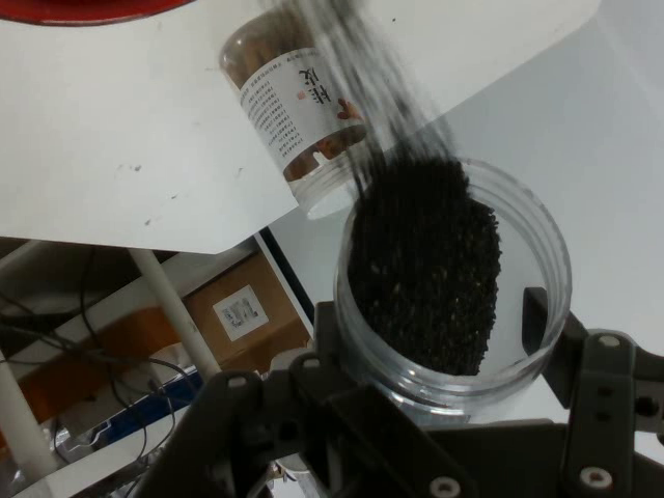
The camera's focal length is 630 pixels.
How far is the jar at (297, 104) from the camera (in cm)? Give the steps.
Actual size ~ 11.6 cm
Endpoints: (249, 23), (345, 185)
Size in pixels = sqrt((345 - 249)**2 + (185 - 23)**2) = 188 px
Depth = focal length * actual size / size in pixels = 630 * 11.6 / 188 = 38.9 cm
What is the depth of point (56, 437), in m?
1.416
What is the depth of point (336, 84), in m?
0.393
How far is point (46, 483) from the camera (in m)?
0.792
